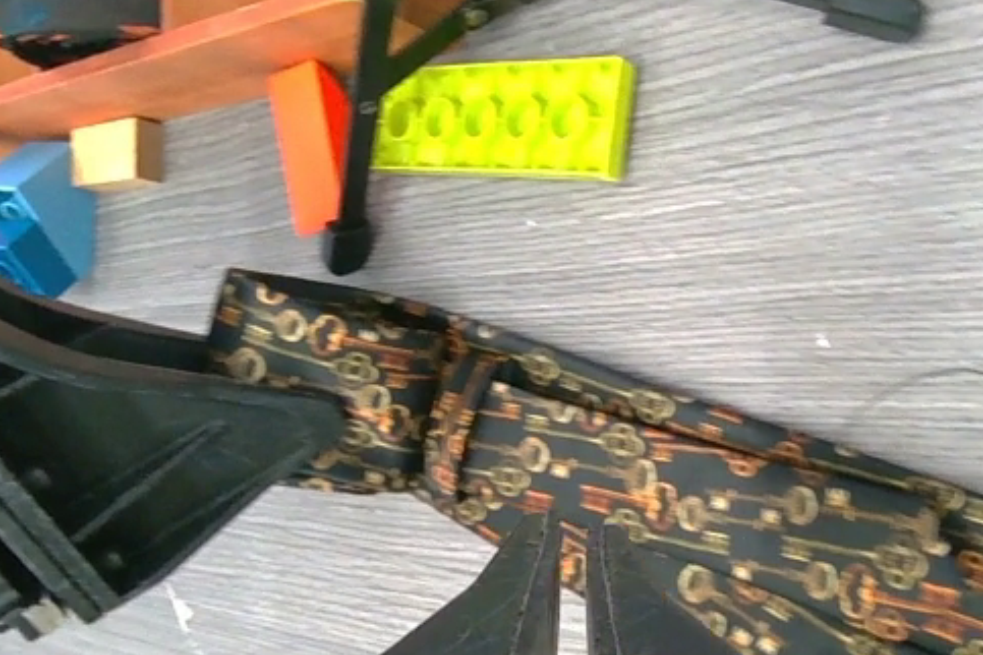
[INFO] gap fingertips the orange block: 8.5 inches.
